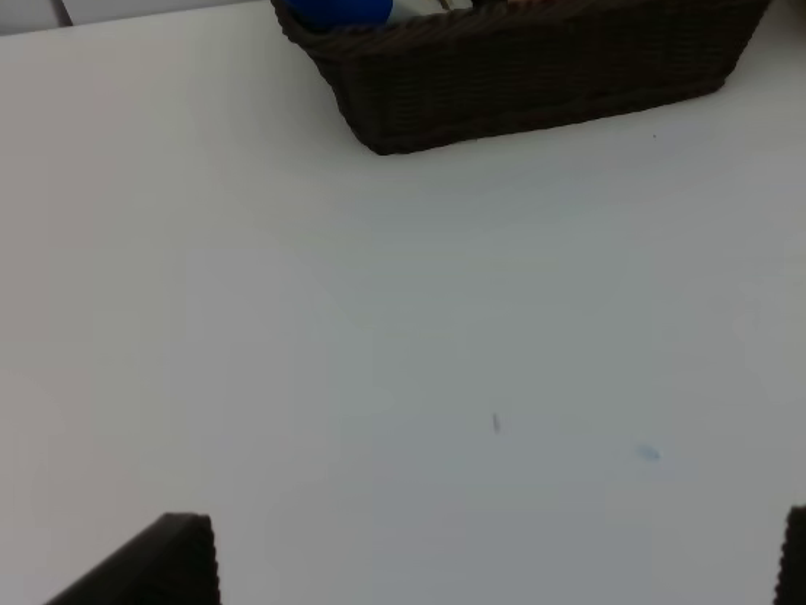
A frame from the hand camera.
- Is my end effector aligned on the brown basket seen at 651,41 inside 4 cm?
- no
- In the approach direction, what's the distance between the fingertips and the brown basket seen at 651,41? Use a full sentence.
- The approach depth from the fingertips to the brown basket seen at 651,41 is about 41.7 cm.
